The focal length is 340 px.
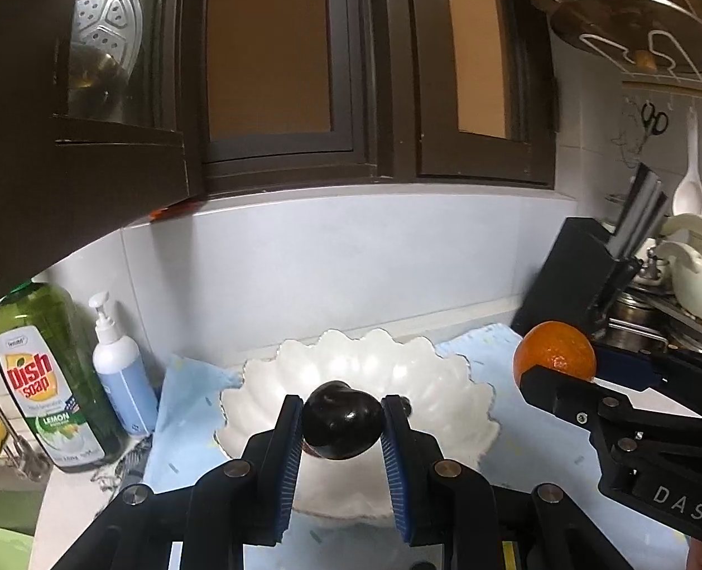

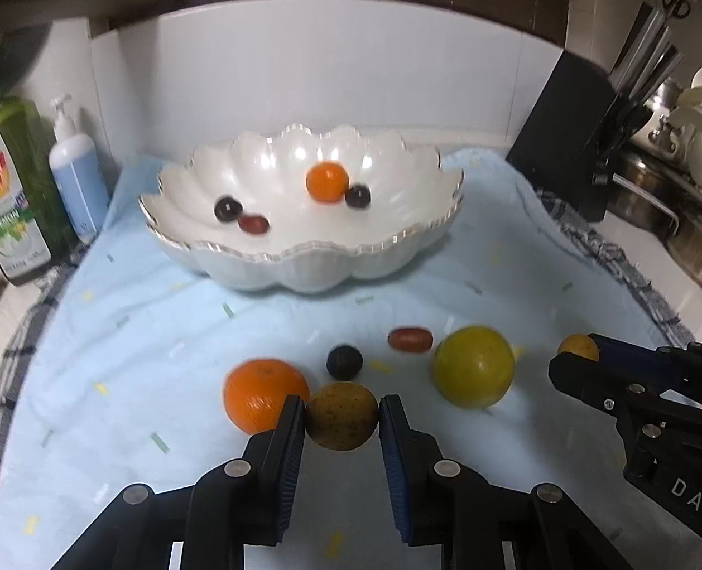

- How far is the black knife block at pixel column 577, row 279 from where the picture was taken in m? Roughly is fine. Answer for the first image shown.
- About 0.42 meters
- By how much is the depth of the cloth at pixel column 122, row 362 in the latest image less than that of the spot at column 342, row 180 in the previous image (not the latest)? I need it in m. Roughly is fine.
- 0.30 meters
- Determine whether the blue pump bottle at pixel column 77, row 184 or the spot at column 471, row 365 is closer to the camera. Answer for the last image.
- The spot at column 471, row 365
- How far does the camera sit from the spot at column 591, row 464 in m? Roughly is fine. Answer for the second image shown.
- About 0.15 meters
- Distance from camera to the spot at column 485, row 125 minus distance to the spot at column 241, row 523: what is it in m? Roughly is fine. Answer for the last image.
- About 0.43 meters
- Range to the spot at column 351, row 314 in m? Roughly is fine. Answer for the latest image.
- About 0.25 meters
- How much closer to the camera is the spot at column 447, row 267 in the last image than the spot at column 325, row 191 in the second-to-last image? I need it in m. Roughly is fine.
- 0.15 meters
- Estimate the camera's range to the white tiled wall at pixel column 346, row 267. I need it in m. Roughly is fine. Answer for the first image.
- About 0.45 meters
